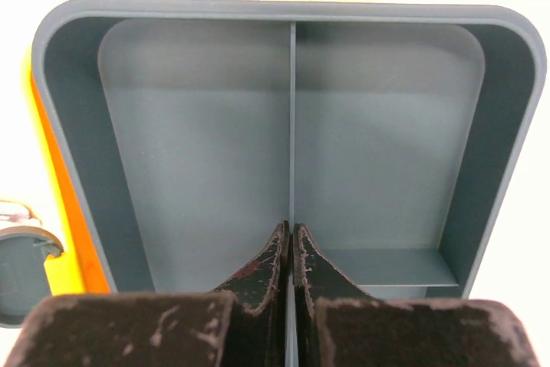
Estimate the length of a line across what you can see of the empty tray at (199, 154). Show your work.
Physical size ≈ 15.4 cm
Edge pixels: (59, 143), (516, 153)
Apparent size = √((516 − 59)² + (153 − 143)²) = 457 px
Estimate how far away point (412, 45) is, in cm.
11.7
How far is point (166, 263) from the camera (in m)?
0.16
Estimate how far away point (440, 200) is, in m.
0.15
